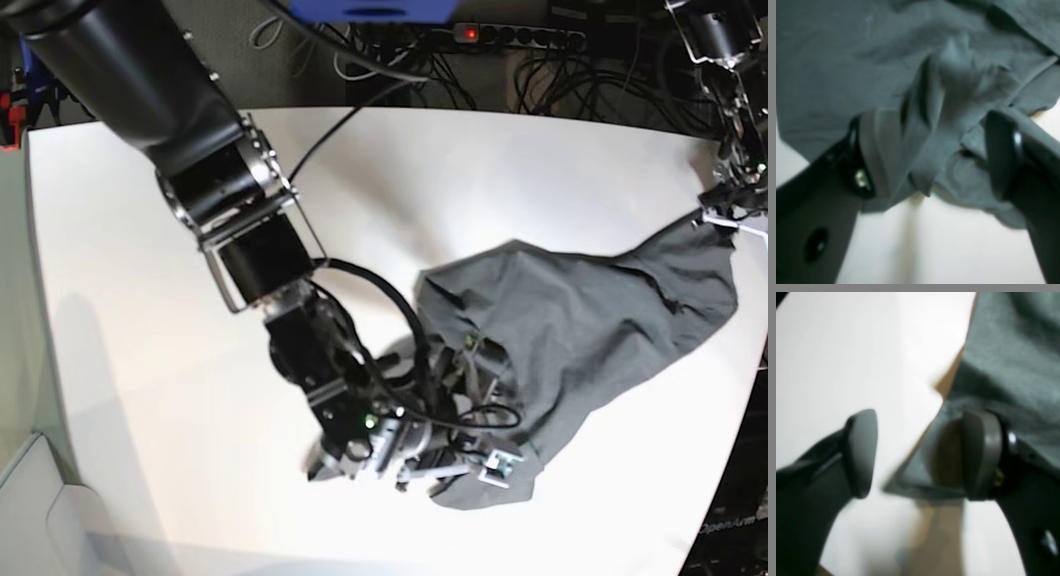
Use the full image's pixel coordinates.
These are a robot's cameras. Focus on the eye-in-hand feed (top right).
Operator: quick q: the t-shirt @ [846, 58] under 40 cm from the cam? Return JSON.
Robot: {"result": true}
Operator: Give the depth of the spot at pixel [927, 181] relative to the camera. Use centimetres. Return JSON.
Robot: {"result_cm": 21.6}
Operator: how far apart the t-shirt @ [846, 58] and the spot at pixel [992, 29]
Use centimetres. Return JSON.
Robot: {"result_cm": 17.1}
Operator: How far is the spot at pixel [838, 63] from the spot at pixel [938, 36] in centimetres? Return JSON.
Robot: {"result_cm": 11.1}
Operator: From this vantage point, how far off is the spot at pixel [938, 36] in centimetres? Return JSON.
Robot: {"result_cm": 24.0}
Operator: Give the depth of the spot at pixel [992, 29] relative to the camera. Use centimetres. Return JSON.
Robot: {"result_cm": 25.1}
